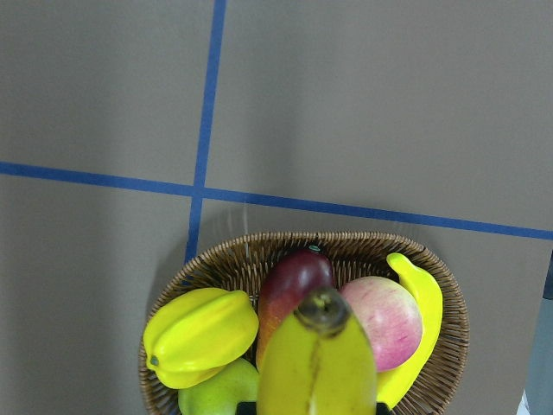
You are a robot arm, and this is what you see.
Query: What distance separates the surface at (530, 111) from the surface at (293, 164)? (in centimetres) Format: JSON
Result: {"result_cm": 26.3}
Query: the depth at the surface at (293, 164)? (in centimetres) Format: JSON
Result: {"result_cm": 38.1}
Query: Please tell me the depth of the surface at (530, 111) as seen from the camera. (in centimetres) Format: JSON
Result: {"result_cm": 42.1}
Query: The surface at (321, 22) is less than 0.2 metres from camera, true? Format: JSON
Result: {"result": false}
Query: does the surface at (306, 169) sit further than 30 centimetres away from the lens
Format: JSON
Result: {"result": true}
